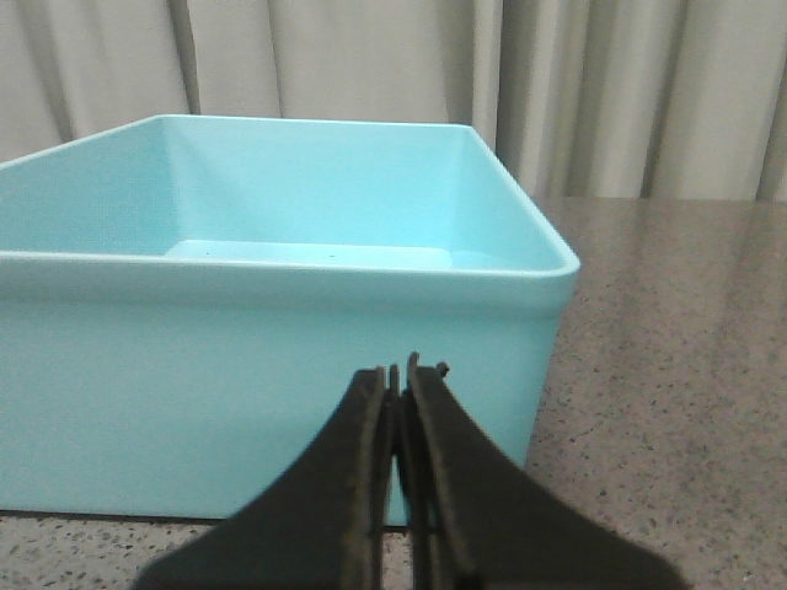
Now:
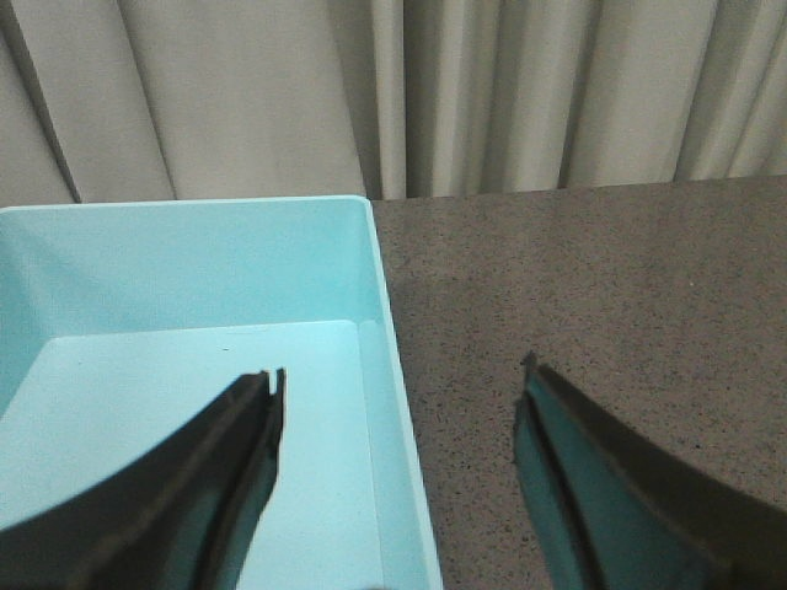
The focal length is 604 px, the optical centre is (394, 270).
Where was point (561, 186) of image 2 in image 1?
[644, 195]
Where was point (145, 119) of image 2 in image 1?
[275, 100]
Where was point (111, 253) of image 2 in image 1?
[247, 161]
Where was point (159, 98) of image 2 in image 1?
[288, 86]
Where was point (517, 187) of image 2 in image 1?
[600, 193]
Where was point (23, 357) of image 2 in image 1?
[162, 239]
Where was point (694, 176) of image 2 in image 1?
[776, 197]
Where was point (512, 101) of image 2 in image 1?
[597, 113]
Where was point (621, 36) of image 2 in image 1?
[702, 53]
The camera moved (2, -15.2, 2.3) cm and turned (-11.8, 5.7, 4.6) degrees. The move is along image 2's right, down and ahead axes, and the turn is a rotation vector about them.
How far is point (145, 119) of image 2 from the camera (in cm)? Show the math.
Match in image 1: (275, 100)
Lens distortion: small
With the camera's turn undone = (275, 100) rotated by (11.8, -5.7, -4.6) degrees = (178, -37)
Disparity in y = -37 - 119 = -156 px
Pixels from centre = -37 - 270 = -307 px
Depth = (focal length × move down - pixels from centre × move ahead) / disparity = (604 × (-15.2) - (-307) × 2.3) / (-156) = (-9180.8 - (-706.1)) / (-156) = -8474.7 / (-156) = 54.3 cm
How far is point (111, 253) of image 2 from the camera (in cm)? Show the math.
Match in image 1: (247, 161)
Lens distortion: small
With the camera's turn undone = (247, 161) rotated by (11.8, -5.7, -4.6) degrees = (156, 36)
Disparity in y = 36 - 253 = -217 px
Pixels from centre = 36 - 270 = -234 px
Depth = (focal length × move down - pixels from centre × move ahead) / disparity = (604 × (-15.2) - (-234) × 2.3) / (-217) = (-9180.8 - (-538.2)) / (-217) = -8642.6 / (-217) = 39.8 cm
